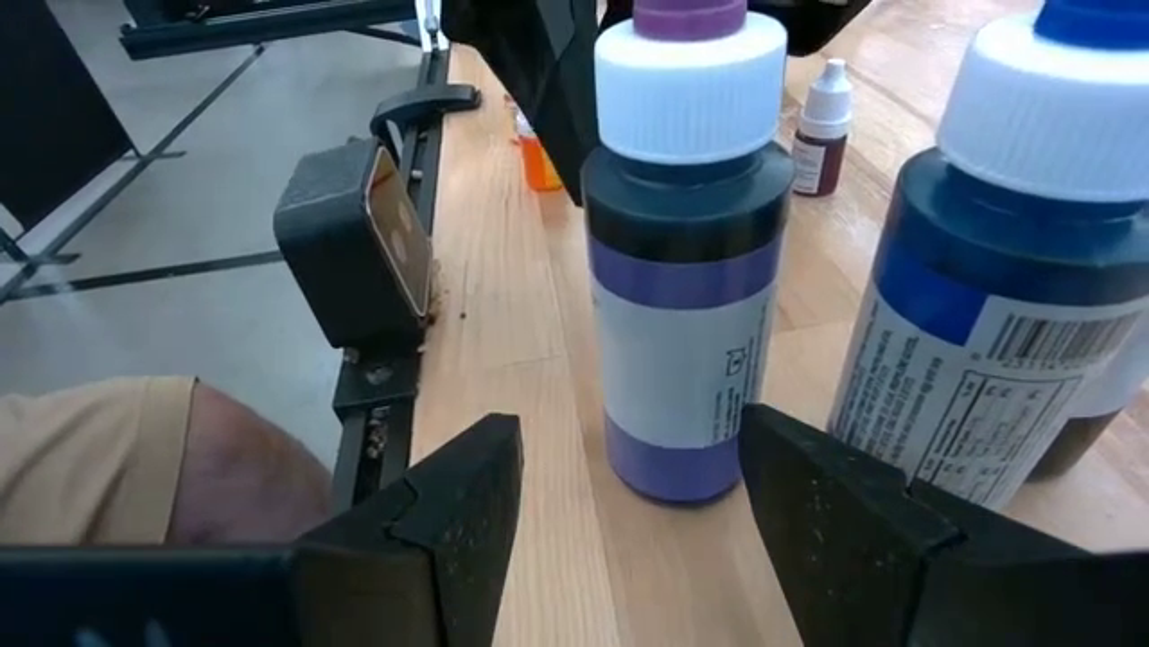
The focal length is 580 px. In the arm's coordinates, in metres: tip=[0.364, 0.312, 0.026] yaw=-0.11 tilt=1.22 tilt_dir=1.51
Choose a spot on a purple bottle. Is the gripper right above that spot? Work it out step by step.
Purple bottle: at (684, 252)
Where the gripper would land: (645, 513)
Offset right in the image ≈ 0.011 m
Offset up in the image ≈ 0.002 m
Image right, in the arm's axes = (cos(yaw), sin(yaw)) = (cos(-0.11), sin(-0.11)) = (0.994, -0.110)
Image up, in the arm's axes = (-sin(yaw), cos(yaw)) = (0.110, 0.994)
Move = offset right × image right + offset up × image up = 0.011 × (0.994, -0.110) + 0.002 × (0.110, 0.994) = (0.011, 0.001) m
Target = tip + move = (0.364, 0.312) + (0.011, 0.001) = (0.375, 0.313) m
Length of the move = √(0.011² + 0.001²) = 0.011 m
Lined up (within 0.02 m)? 0.011 < 0.02, so yes
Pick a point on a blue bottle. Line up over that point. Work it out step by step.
Blue bottle: at (1006, 270)
Where the gripper would land: (645, 513)
Offset right in the image ≈ 0.050 m
Offset up in the image ≈ -0.011 m, ignoring height (the point only appears above the landing spot because of the viewpoint)
Image right, in the arm's axes = (cos(yaw), sin(yaw)) = (cos(-0.11), sin(-0.11)) = (0.994, -0.110)
Image up, in the arm's axes = (-sin(yaw), cos(yaw)) = (0.110, 0.994)
Move = offset right × image right + offset up × image up = 0.050 × (0.994, -0.110) + (-0.011) × (0.110, 0.994) = (0.048, -0.016) m
Target = tip + move = (0.364, 0.312) + (0.048, -0.016) = (0.412, 0.296) m
Length of the move = √(0.048² + (-0.016)²) = 0.051 m
Lined up already (within 0.02 m)? 0.051 ≥ 0.02, so no
